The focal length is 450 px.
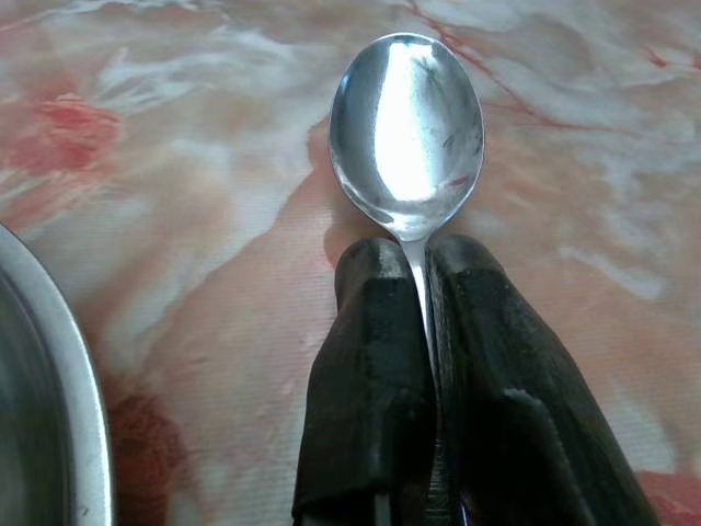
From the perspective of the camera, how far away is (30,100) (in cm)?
15.9

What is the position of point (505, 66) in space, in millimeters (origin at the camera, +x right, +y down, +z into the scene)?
(72, -87, 198)

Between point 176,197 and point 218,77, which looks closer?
point 176,197

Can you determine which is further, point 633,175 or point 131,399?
point 633,175

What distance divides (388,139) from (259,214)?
0.044m

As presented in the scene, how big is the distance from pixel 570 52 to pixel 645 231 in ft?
0.375

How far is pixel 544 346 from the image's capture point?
0.063 meters

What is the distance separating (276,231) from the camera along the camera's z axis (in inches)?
5.00

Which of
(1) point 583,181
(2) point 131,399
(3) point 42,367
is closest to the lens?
(3) point 42,367

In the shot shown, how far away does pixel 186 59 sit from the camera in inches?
7.11

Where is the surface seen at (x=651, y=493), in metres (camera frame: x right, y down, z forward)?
(0.067, 0.052, 0.095)

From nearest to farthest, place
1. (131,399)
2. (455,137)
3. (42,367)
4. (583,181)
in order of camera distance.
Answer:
1. (42,367)
2. (131,399)
3. (455,137)
4. (583,181)

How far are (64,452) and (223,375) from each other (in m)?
0.038

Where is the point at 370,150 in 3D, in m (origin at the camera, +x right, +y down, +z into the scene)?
(0.007, -0.031, 0.127)

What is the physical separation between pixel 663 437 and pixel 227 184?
134mm

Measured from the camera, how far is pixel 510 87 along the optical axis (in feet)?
0.614

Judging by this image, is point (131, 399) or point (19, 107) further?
point (19, 107)

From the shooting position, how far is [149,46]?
7.30 inches

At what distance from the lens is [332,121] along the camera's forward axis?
0.132 meters

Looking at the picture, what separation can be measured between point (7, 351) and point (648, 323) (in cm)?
15.4

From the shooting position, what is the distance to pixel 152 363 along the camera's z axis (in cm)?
10.2

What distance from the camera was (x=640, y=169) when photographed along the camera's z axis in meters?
0.164

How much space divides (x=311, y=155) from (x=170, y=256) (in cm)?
5.7
